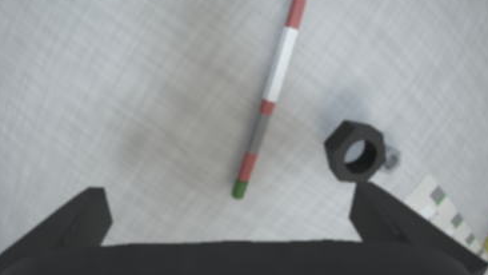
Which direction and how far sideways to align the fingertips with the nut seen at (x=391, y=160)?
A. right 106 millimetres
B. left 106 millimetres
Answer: A. right 106 millimetres
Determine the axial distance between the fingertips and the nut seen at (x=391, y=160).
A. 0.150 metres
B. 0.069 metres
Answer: B. 0.069 metres
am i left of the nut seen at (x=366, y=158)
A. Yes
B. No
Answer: A. Yes
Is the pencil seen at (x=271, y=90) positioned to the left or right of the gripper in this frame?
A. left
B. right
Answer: B. right
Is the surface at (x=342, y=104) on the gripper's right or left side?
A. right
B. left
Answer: A. right
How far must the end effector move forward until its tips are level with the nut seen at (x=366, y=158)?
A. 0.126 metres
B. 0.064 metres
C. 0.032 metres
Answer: B. 0.064 metres
